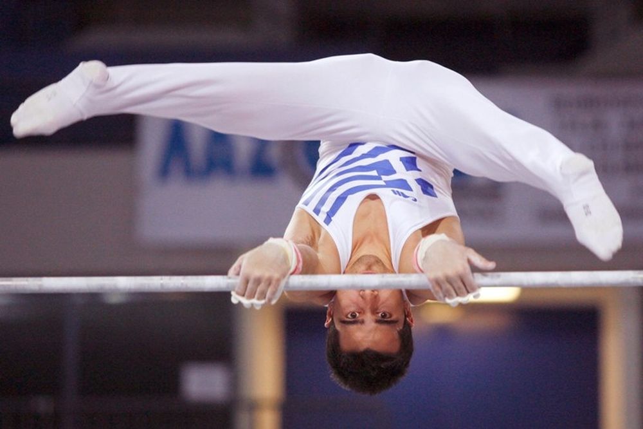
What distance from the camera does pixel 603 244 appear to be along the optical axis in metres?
4.84

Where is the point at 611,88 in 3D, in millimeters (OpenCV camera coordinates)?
(1824, -791, 12289)

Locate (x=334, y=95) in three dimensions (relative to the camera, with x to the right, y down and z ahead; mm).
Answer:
(41, -369, 6035)

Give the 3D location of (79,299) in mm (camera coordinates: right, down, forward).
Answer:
(-1683, 588, 13570)

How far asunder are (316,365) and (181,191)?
2.90 meters

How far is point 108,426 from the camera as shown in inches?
504

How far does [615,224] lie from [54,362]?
30.5 ft

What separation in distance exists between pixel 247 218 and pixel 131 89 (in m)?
6.49

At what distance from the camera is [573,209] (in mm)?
5055

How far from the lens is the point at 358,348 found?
5.66 metres

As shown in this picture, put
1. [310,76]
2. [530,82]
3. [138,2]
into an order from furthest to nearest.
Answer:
[138,2] > [530,82] > [310,76]

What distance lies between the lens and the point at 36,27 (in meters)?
14.3

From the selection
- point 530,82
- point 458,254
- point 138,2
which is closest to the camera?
point 458,254

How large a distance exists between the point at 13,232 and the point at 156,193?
4.16 feet

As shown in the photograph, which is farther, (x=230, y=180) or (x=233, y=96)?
(x=230, y=180)

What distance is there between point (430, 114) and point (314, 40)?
1057cm

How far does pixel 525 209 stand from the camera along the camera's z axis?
12.2 meters

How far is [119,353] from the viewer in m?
14.0

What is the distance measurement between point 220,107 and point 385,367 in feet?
3.10

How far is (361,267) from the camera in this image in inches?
228

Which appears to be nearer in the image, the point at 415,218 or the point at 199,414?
the point at 415,218

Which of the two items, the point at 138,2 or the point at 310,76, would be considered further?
the point at 138,2

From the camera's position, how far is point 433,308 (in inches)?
585
